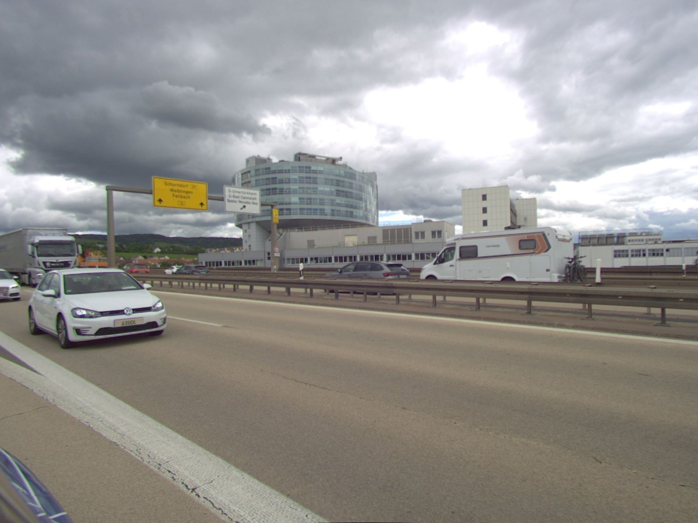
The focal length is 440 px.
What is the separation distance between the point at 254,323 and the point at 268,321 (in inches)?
13.3

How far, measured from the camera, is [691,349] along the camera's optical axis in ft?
20.3

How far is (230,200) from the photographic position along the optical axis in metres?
40.6

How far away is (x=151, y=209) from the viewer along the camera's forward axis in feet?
117

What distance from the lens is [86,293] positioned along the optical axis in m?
9.53

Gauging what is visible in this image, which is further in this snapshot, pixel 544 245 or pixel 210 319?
pixel 544 245

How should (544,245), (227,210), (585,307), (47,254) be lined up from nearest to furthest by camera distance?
(585,307), (544,245), (47,254), (227,210)

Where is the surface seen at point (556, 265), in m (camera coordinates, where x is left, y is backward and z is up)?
(-7.93, -16.30, -0.16)

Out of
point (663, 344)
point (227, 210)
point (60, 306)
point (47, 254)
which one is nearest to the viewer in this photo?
point (663, 344)

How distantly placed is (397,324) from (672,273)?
60.1 ft

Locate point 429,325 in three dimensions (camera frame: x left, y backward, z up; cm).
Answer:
(-171, -911, -131)

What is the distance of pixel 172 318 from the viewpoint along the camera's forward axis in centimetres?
1168

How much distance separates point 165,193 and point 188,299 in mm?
21895

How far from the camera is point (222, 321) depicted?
1083cm

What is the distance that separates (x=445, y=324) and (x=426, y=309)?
214cm

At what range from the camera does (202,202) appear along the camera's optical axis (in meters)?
38.6

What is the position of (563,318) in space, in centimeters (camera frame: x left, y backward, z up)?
(-449, -893, -116)

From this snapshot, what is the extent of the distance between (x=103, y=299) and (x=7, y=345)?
1.76 metres

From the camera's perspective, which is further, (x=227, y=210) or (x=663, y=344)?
(x=227, y=210)

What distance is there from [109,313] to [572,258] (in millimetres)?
14877

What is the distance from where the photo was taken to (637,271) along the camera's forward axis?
21.4 meters

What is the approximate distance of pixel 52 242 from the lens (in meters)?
31.2

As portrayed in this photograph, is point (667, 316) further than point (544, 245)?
No
